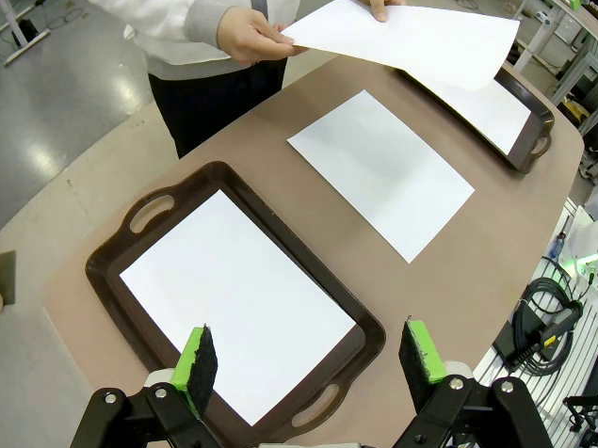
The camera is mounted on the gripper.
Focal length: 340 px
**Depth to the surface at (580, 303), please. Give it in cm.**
Approx. 57.9 centimeters.

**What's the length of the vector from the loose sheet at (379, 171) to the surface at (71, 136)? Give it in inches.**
Approx. 70.7 inches.

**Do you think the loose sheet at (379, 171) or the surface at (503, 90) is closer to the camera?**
The loose sheet at (379, 171).

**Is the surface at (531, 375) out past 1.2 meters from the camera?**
No.

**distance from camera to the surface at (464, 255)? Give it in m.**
Approx. 0.534 meters.

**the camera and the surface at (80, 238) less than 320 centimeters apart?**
Yes.

